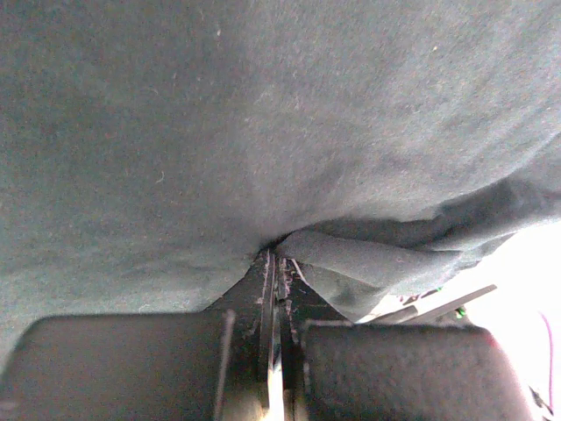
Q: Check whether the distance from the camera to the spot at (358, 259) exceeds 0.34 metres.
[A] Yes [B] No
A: B
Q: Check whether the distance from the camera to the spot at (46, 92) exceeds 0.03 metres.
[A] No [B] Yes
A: B
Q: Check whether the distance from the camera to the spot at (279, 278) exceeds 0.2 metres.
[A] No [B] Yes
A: A
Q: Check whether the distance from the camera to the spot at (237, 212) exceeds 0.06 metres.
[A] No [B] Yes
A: B
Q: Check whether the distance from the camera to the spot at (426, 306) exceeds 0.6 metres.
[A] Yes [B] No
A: B
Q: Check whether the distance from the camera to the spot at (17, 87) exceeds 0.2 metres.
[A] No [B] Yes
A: A
